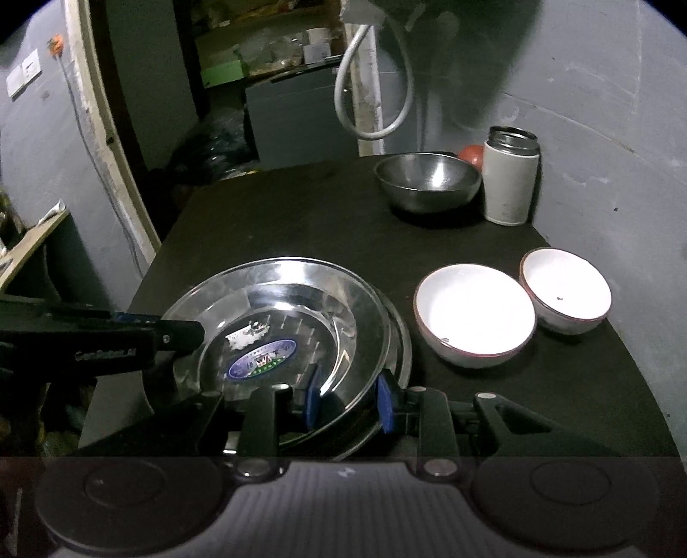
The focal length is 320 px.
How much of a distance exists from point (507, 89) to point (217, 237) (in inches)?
16.87

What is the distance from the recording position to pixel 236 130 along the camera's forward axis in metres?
1.543

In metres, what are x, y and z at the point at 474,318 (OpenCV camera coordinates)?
(0.089, 0.017, 0.217)

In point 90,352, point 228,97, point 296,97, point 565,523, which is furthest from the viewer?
point 228,97

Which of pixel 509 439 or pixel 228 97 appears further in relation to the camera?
pixel 228 97

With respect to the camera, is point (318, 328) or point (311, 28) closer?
point (318, 328)

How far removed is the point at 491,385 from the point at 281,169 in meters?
0.496

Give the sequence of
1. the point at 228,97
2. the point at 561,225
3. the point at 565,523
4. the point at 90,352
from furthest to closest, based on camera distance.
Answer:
the point at 228,97 > the point at 561,225 > the point at 90,352 > the point at 565,523

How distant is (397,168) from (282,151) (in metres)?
0.859

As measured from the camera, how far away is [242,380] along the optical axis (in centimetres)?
18.2

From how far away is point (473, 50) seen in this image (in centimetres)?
34.9

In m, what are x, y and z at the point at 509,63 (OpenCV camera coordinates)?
(0.199, -0.291, 0.284)

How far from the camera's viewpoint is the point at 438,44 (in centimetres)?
45.2

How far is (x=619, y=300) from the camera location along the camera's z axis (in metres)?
0.212

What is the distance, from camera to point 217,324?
0.690 ft

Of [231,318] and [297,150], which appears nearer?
[231,318]

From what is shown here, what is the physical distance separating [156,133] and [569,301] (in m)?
1.955

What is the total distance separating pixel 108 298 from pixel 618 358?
4.585 ft

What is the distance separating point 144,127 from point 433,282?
182.9 cm

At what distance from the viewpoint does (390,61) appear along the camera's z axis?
60.0 centimetres

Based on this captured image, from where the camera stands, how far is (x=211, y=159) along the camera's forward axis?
150.1 cm

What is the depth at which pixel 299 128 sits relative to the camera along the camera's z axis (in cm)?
103.1

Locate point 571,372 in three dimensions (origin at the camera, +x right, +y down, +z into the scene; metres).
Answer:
(0.169, 0.059, 0.197)
